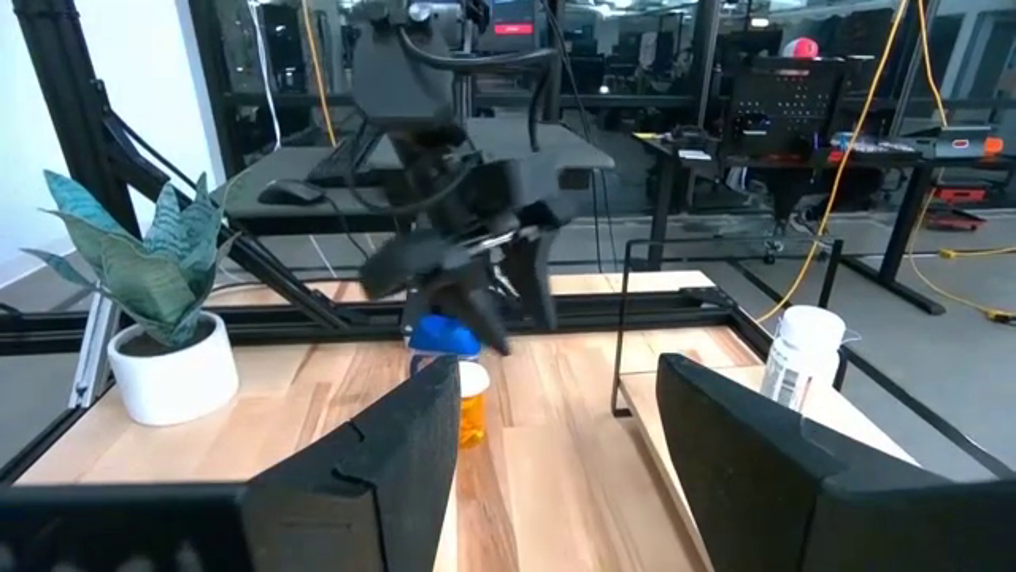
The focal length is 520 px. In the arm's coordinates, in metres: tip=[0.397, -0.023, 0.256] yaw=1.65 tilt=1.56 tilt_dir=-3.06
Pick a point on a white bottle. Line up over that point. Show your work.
White bottle: at (802, 363)
Going straight down, the gripper lands: below the image
Gap right in the image ≈ 0.216 m
Gap up in the image ≈ 0.260 m
Image right, in the arm's axes = (cos(yaw), sin(yaw)) = (cos(1.65), sin(1.65)) = (-0.079, 0.997)
Image up, in the arm's axes = (-sin(yaw), cos(yaw)) = (-0.997, -0.079)
Move = gap right × image right + gap up × image up = 0.216 × (-0.079, 0.997) + 0.260 × (-0.997, -0.079) = (-0.276, 0.195) m
Goal = tip + move = (0.397, -0.023) + (-0.276, 0.195) = (0.121, 0.172) m
Distance to move = √((-0.276)² + 0.195²) = 0.338 m
Lined up before moving (within 0.02 m)? 0.338 ≥ 0.02, so no
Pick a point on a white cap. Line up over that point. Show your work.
White cap: at (813, 328)
Going straight down, the gripper lands: below the image
Gap right in the image ≈ 0.224 m
Gap up in the image ≈ 0.268 m
Image right, in the arm's axes = (cos(yaw), sin(yaw)) = (cos(1.65), sin(1.65)) = (-0.079, 0.997)
Image up, in the arm's axes = (-sin(yaw), cos(yaw)) = (-0.997, -0.079)
Move = gap right × image right + gap up × image up = 0.224 × (-0.079, 0.997) + 0.268 × (-0.997, -0.079) = (-0.285, 0.202) m
Goal = tip + move = (0.397, -0.023) + (-0.285, 0.202) = (0.112, 0.179) m
Distance to move = √((-0.285)² + 0.202²) = 0.349 m
Lined up before moving (within 0.02 m)? 0.349 ≥ 0.02, so no
